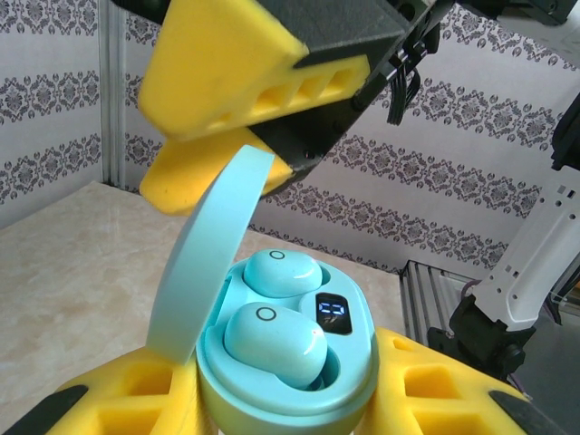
From where the picture was taken, the point at (25, 382) is about 39.3 centimeters away.
Along the depth axis, the point at (82, 82) lies beyond the point at (261, 62) by 61.7 centimeters.
The vector from the point at (25, 382) to the point at (544, 362) has a length of 76.1 centimeters.
The 3D distance between the point at (53, 246) and the point at (558, 81) comes to 88.9 centimeters.
The real-world distance between the point at (82, 82) and the point at (234, 14) is approximately 76.3 centimeters.
From the camera's viewpoint, the farther of the point at (234, 14) and the point at (558, 81) is the point at (558, 81).
